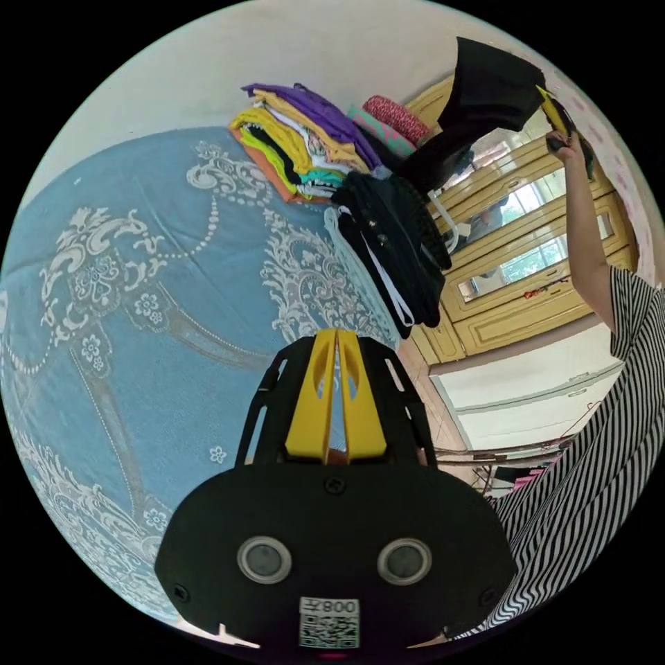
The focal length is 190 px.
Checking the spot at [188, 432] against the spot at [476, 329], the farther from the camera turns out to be the spot at [476, 329].
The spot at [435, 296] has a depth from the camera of 510mm.
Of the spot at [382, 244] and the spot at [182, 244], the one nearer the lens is the spot at [182, 244].
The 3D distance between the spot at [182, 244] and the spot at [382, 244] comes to 478mm.
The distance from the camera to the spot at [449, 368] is 1896mm.
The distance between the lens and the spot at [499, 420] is 1780mm.
